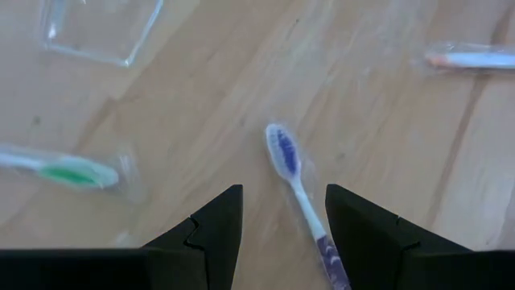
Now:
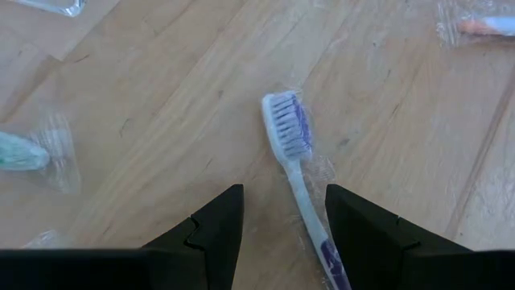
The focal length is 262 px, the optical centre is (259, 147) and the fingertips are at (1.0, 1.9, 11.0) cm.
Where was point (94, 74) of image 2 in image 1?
[145, 110]
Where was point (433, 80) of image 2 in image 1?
[409, 103]
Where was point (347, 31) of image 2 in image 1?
[340, 66]
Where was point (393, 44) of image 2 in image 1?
[377, 76]
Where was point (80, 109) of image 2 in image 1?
[139, 138]
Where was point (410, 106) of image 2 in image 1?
[392, 125]
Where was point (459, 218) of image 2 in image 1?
[434, 215]
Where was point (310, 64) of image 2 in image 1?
[312, 95]
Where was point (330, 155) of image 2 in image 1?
[329, 167]
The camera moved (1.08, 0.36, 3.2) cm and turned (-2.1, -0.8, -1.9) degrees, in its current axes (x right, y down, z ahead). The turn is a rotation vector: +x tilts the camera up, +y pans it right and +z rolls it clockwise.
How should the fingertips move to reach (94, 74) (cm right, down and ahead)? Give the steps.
Same point in image 1: (145, 110)
Lens distortion: small
With the camera's turn undone = (145, 110) rotated by (2.1, 0.8, 1.9) degrees = (150, 97)
Shift in x = 150 - 94 = 56 px
Pixels from centre = 150 - 259 = -109 px
Depth = (focal length * move right - pixels from centre * move ahead) / shift = (262 * 1.08 - (-109) * 3.2) / 56 = (282.96 - (-348.8)) / 56 = 631.76 / 56 = 11.3 cm
Right of the camera = (x - centre x) * depth / focal length = (94 - 259) * 11.3 / 262 = -7.1 cm
Down from the camera = (y - centre y) * depth / focal length = (74 - 147) * 11.3 / 262 = -3.1 cm
From the fingertips = (right, down, depth) - fingertips = (-7.1, -3.1, 11.3) - (1.0, 1.9, 11.0) = (-8.1, -5.0, 0.3) cm
Is that point where the fingertips would close? no
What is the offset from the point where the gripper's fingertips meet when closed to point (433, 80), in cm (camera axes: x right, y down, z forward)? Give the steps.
Same point in image 1: (409, 103)
Lens distortion: small
With the camera's turn undone = (409, 103) rotated by (2.1, 0.8, 1.9) degrees = (416, 98)
Shift in y = 98 - 80 = 18 px
Pixels from centre = 98 - 147 = -49 px
Depth = (focal length * move down - pixels from centre * move ahead) / shift = (262 * 0.36 - (-49) * 3.2) / 18 = (94.32 - (-156.8)) / 18 = 251.12 / 18 = 14.0 cm
Right of the camera = (x - centre x) * depth / focal length = (433 - 259) * 14.0 / 262 = 9.3 cm
Down from the camera = (y - centre y) * depth / focal length = (80 - 147) * 14.0 / 262 = -3.6 cm
From the fingertips = (right, down, depth) - fingertips = (9.3, -3.6, 14.0) - (1.0, 1.9, 11.0) = (8.3, -5.5, 3.0) cm
Is that point where the fingertips would close? no
